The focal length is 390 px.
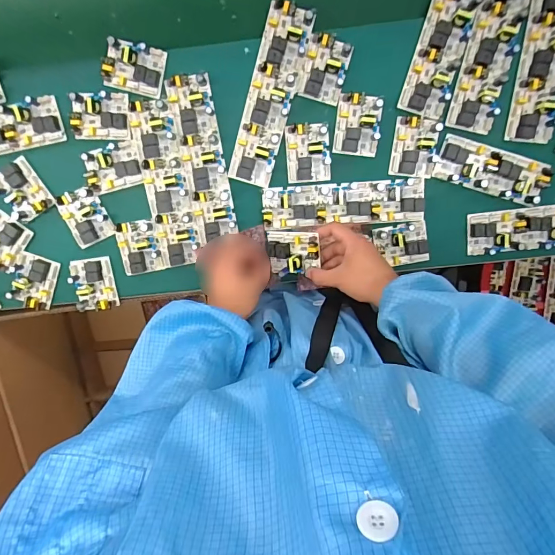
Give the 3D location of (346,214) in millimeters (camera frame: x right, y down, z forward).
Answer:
(105, -96, 588)

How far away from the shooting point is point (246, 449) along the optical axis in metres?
0.289

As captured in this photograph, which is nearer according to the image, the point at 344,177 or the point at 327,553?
the point at 327,553

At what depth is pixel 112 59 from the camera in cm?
54.3

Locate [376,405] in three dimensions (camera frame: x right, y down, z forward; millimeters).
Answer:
(80, 104, 315)

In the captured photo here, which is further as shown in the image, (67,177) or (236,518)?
(67,177)

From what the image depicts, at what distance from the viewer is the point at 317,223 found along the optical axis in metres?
0.584

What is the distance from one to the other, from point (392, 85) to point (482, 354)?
39.1 centimetres

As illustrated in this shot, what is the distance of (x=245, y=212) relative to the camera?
0.590 m

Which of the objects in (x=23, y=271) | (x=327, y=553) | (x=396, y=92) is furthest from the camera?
(x=23, y=271)

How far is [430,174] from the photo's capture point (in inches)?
22.70

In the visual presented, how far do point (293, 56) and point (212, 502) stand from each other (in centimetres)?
54.2

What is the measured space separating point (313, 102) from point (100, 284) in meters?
0.430

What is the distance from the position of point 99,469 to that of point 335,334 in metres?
0.272

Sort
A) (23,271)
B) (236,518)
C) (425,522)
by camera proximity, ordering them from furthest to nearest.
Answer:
(23,271)
(236,518)
(425,522)

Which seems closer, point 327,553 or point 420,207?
point 327,553

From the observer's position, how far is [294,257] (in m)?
0.548

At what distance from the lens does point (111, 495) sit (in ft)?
1.088

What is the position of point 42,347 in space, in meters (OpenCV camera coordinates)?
(-0.471, 0.140, 0.779)

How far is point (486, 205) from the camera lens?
0.593m

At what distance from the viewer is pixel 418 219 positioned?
584 millimetres

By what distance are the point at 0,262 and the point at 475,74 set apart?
75.7cm

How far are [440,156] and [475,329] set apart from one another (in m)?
0.280
